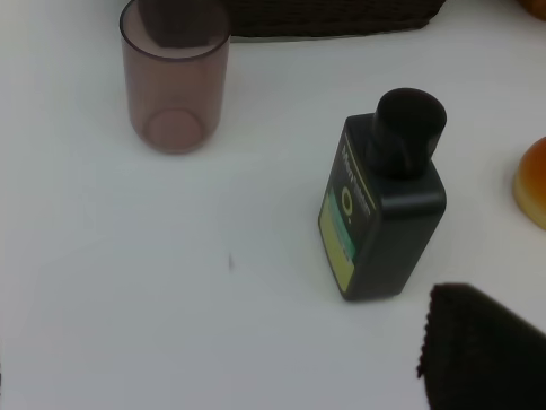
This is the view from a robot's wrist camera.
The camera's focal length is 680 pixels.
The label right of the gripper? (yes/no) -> yes
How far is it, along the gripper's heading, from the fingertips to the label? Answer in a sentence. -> Along the gripper's pointing direction, the label lies ahead of the fingertips by 8.9 inches.
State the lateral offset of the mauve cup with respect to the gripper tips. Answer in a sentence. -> The lateral offset of the mauve cup from the gripper fingertips is 0.4 inches to the left.
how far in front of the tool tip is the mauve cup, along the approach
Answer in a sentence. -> Looking down the gripper's axis, the fingertips are behind the mauve cup by 13.0 inches.
